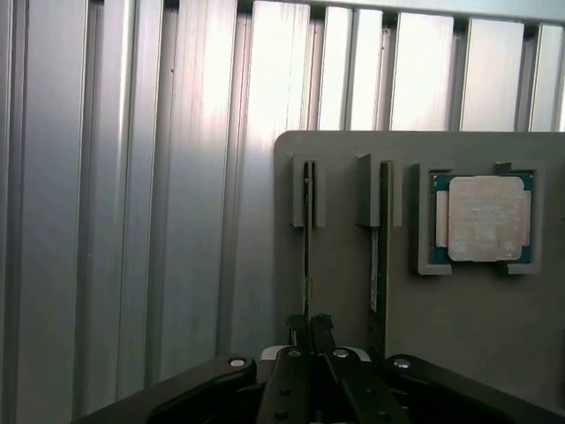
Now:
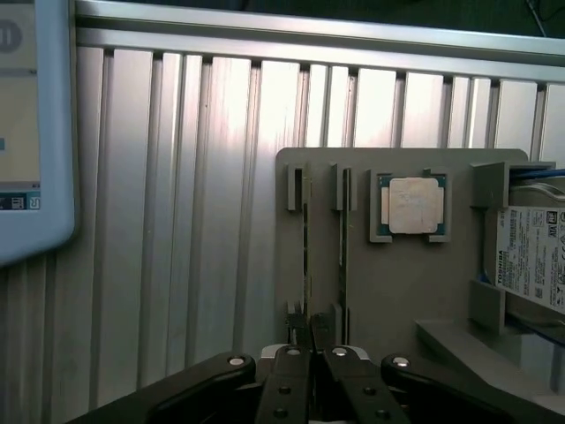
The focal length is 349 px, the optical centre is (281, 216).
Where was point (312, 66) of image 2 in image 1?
[329, 10]
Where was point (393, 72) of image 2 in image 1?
[449, 19]
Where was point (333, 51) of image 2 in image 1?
out of view
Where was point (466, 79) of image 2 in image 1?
[559, 29]
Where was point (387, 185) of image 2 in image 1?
[445, 188]
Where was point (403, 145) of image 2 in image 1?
[463, 127]
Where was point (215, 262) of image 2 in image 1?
[185, 302]
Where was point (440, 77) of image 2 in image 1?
[520, 26]
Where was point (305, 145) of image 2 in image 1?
[317, 127]
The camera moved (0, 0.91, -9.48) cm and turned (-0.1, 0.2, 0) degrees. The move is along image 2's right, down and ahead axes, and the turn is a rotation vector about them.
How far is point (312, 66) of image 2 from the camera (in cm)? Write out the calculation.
Same point in image 1: (329, 10)
Lens distortion: small
Corrected for the turn = (329, 10) rotated by (0.1, -0.2, 0) degrees = (328, 9)
Parallax in y = 9 − 66 = -57 px
Pixels from centre = 9 − 216 = -207 px
Depth = (focal length × move down − pixels from centre × move ahead) / parallax = (349 × 0.91 − (-207) × (-9.48)) / (-57) = (317.59 − 1962.36) / (-57) = -1644.77 / (-57) = 28.9 cm
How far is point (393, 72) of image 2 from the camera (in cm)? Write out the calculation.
Same point in image 1: (449, 19)
Lens distortion: small
Corrected for the turn = (449, 19) rotated by (0.1, -0.2, 0) degrees = (448, 19)
Parallax in x = 448 − 393 = 55 px
Pixels from centre = 448 − 281 = 167 px
Depth = (focal length × move right − pixels from centre × move ahead) / parallax = (349 × 0 − 167 × (-9.48)) / 55 = (0 − (-1583.16)) / 55 = 1583.16 / 55 = 28.8 cm
